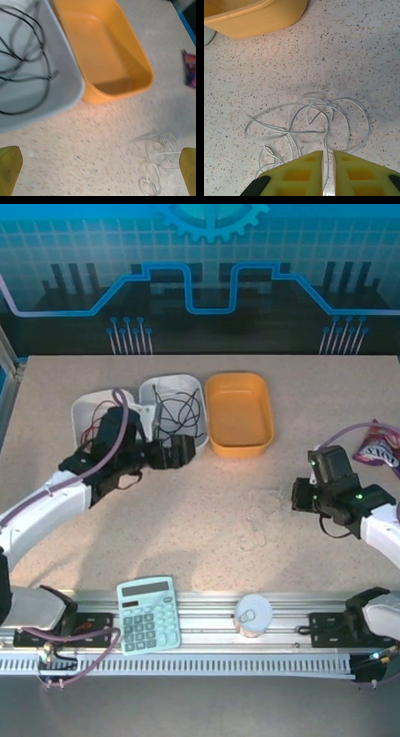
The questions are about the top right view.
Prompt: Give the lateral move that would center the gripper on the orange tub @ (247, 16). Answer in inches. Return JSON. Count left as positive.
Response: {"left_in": 3.5}

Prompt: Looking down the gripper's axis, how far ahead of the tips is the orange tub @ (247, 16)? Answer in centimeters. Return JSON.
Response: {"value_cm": 12.9}

